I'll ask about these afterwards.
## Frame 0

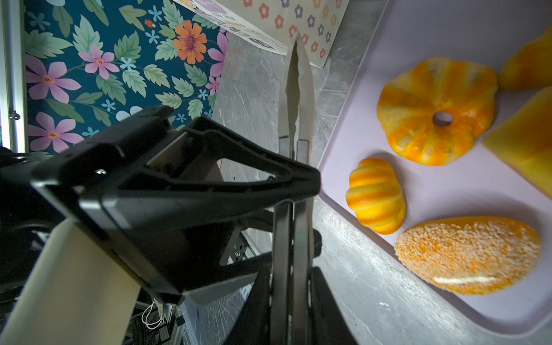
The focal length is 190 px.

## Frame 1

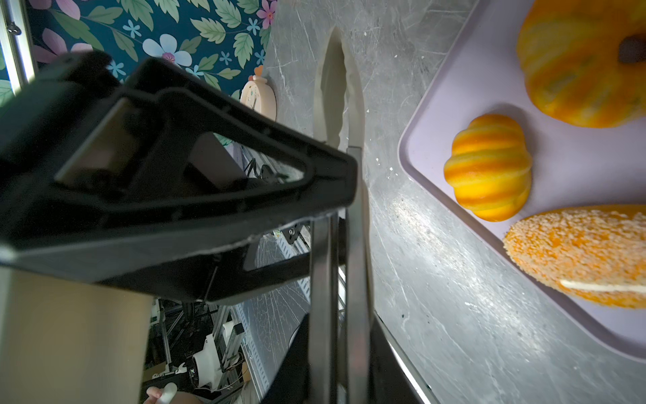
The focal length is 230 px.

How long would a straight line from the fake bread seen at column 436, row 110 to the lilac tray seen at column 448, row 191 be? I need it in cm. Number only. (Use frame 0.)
8.7
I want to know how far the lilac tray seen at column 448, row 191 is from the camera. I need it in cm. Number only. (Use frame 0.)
22.0
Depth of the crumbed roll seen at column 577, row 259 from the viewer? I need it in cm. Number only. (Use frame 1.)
15.3
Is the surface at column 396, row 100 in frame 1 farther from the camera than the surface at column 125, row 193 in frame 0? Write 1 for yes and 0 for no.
1
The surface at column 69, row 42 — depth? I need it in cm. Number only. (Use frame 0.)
43.2
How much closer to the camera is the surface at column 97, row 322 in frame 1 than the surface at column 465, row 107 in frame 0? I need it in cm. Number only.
11.4
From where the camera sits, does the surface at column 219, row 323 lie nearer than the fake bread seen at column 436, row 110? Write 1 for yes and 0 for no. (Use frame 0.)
0
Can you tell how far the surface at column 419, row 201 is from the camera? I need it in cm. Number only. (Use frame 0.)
24.0
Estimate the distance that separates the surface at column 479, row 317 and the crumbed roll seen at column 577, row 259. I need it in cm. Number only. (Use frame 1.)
12.7
